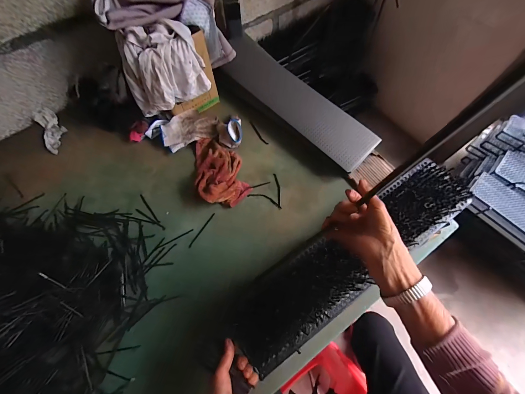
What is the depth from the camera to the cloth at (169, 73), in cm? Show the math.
Edges: (139, 26), (169, 110)
Physical size across the line of sight ≈ 22.2 cm
Size in the image = √((169 − 139)² + (110 − 26)²) = 89 px
Focal length ≈ 240 px
Depth = focal length × physical size ÷ size in the image = 240 × 22.2 ÷ 89 = 59.9 cm
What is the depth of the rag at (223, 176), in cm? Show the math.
Edges: (212, 138), (212, 203)
Physical size across the line of sight ≈ 18.5 cm
Size in the image = 203 − 138 = 65 px
Depth = focal length × physical size ÷ size in the image = 240 × 18.5 ÷ 65 = 68.3 cm
